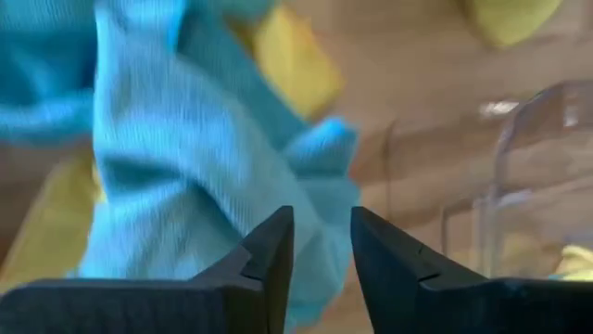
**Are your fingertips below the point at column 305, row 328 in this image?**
Nope.

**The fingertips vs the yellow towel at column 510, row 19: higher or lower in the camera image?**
The fingertips are lower in the camera image.

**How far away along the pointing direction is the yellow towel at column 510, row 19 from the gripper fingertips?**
Something like 5.3in.

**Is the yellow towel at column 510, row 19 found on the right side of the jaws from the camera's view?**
Yep

